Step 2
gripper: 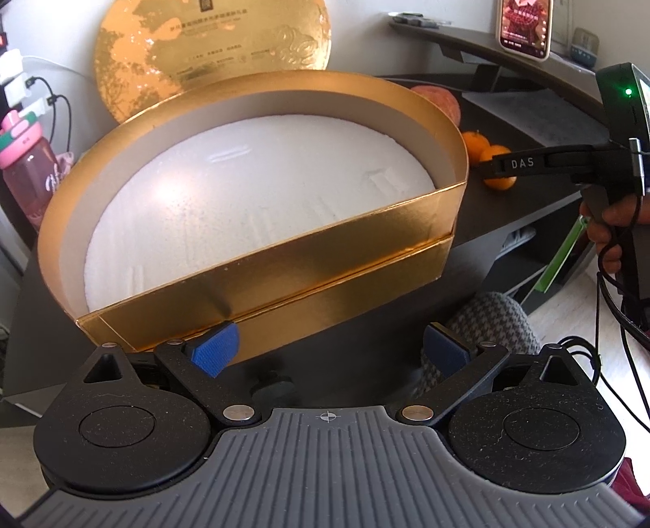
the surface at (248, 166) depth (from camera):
0.297 m
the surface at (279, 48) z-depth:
0.360 m
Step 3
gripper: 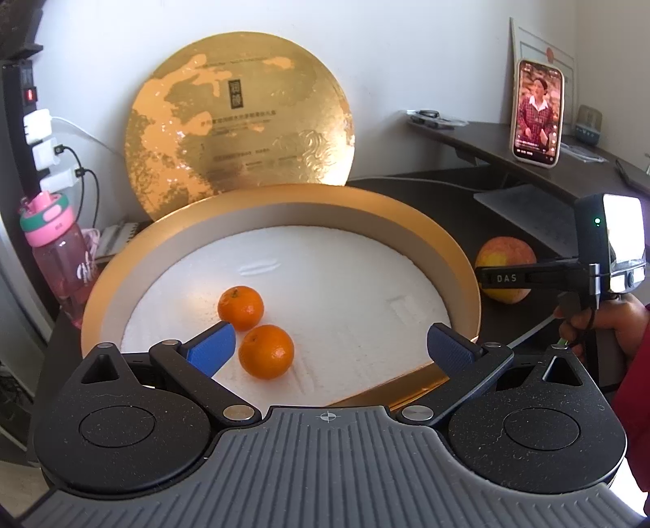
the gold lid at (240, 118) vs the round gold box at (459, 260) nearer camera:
The round gold box
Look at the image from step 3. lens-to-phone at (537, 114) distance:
0.334 m
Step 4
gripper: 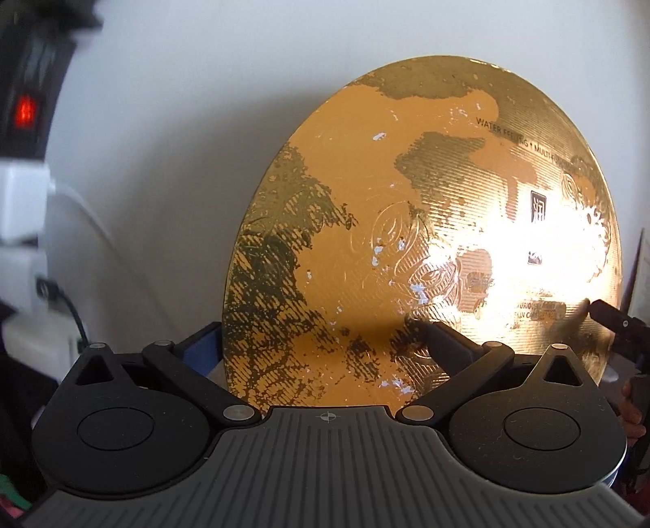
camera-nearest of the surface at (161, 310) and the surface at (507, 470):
The surface at (507, 470)
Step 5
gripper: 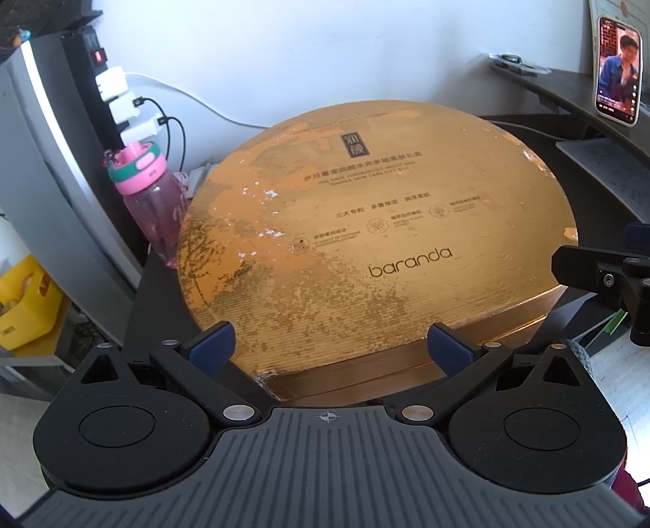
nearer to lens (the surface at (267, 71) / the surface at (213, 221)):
The surface at (213, 221)
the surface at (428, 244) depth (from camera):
0.201 m
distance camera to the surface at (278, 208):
0.247 m
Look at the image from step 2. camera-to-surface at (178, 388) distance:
0.072 m
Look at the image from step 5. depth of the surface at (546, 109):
0.557 m
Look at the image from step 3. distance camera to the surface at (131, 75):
0.360 m
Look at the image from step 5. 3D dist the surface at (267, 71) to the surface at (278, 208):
0.363 m
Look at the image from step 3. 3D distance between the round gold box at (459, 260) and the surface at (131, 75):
0.562 m
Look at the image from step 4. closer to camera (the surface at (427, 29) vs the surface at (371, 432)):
The surface at (371, 432)
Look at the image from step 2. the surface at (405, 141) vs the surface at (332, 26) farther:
The surface at (332, 26)
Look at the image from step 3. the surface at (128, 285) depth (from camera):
0.286 m
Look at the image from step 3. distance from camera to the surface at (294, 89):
0.417 m
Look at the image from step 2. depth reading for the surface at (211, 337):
0.111 m
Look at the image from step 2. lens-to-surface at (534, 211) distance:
0.274 m
